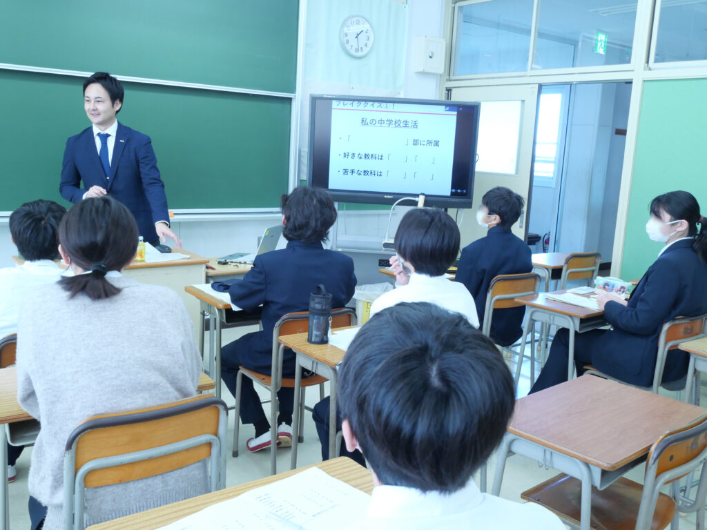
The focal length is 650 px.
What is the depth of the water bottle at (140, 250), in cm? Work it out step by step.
Endpoints: (142, 236), (138, 262)
Real size ~ 13.8 cm
Apparent size = sqrt((142 - 138)**2 + (262 - 236)**2) = 26 px
Distance from the camera = focal length * real size / apparent size = 650 * 13.8 / 26 = 345.0 cm
